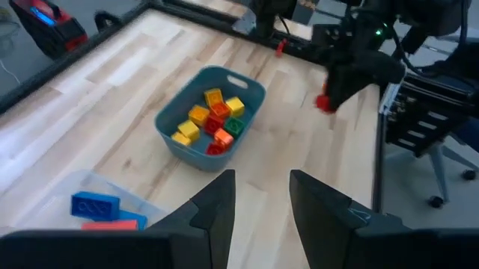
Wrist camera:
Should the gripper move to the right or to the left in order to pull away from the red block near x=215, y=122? right
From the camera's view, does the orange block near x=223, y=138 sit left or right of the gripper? left
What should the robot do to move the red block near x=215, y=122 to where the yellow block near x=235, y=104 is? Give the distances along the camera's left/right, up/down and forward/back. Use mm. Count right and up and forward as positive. (+40, +39, +23)
